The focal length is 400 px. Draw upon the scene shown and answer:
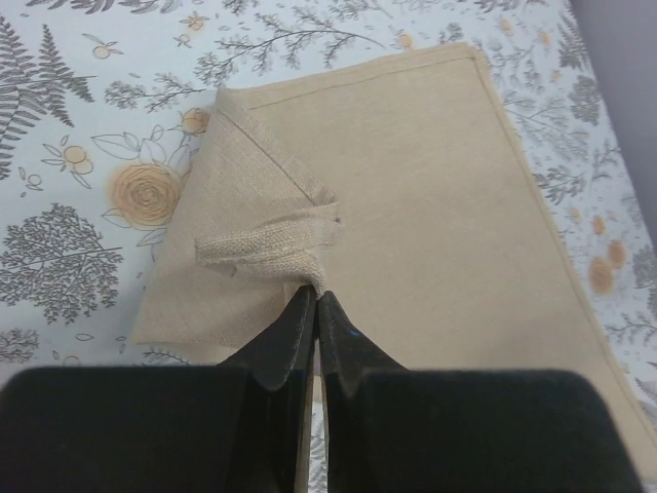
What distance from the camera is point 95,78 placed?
0.235 meters

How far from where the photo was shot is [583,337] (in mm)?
377

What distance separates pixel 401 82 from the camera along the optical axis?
1.082 ft

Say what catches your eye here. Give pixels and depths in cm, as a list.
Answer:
- napkin (411, 227): 31.2 cm

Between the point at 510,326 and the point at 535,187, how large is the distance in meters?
0.137

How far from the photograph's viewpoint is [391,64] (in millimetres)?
328

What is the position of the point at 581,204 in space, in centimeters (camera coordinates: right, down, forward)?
(26.9, -4.7, 41.1)

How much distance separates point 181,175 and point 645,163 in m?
0.525

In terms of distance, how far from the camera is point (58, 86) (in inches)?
8.89

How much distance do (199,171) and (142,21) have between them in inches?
4.23

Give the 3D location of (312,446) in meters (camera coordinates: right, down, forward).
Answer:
(-0.002, 0.051, 0.105)

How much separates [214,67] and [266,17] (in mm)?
61

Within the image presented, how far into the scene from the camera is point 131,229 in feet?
0.755

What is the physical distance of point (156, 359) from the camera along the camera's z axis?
22.6 centimetres

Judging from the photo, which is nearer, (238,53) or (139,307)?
(139,307)

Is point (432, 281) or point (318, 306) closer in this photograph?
point (318, 306)

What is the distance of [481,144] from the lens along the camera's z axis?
0.359 meters

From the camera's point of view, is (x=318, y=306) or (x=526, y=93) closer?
(x=318, y=306)
